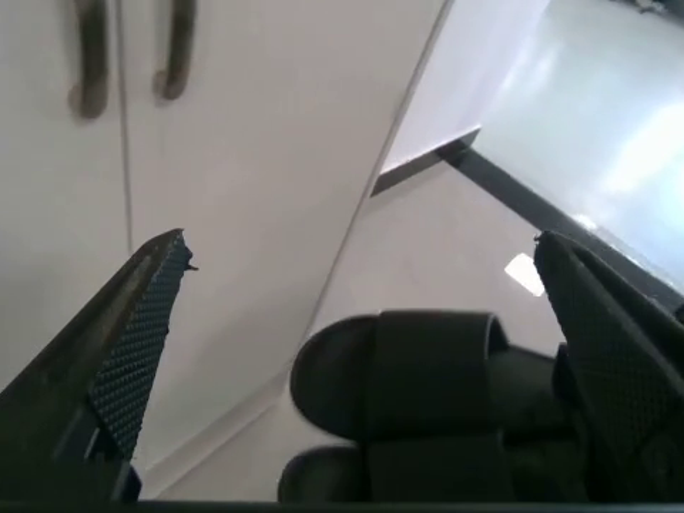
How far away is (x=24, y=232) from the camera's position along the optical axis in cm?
24.6

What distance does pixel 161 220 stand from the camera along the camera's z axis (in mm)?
317

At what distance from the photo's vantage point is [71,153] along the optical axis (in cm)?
23.8

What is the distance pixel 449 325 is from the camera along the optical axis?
0.287 m

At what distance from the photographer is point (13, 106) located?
0.662 ft

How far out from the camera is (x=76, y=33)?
0.668ft

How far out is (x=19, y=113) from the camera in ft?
0.676

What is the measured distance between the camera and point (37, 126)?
0.707 feet
